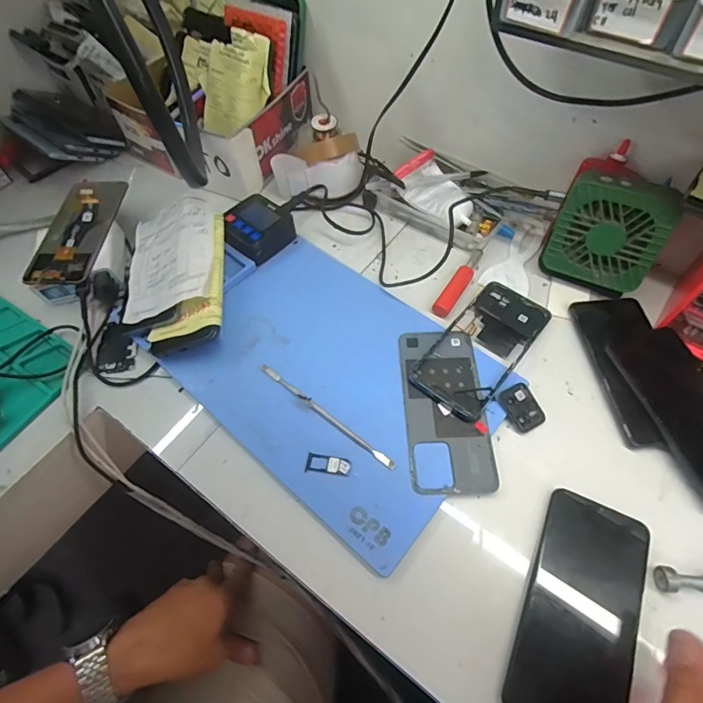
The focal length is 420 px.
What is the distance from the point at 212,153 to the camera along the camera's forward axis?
0.510 m

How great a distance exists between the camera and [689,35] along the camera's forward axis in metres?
0.254

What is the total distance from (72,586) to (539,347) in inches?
26.36

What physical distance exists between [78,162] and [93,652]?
59.8 centimetres

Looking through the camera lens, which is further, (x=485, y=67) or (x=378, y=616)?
(x=485, y=67)

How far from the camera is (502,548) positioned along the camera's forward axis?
335 mm

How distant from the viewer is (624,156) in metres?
0.418

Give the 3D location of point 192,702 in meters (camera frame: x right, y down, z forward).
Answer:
(-0.163, 0.358, 0.433)

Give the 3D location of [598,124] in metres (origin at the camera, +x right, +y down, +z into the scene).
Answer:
(0.246, -0.226, 0.422)

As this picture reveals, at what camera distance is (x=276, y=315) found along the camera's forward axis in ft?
1.494

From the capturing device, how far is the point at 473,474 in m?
0.362

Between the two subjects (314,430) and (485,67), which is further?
(485,67)

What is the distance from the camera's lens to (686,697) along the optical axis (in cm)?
22.6

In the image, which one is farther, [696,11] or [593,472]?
[593,472]

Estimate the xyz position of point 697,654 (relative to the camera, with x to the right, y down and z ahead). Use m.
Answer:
(0.193, 0.169, 0.236)

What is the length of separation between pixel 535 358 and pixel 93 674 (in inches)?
19.23

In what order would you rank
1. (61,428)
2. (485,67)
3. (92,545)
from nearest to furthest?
1. (61,428)
2. (485,67)
3. (92,545)

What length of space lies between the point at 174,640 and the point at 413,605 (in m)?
0.228

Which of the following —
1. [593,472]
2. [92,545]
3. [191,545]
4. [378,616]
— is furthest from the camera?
[191,545]

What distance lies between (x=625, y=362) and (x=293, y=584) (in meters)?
0.452

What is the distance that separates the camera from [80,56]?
0.519m

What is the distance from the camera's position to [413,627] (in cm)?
31.4

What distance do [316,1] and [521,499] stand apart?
0.609m
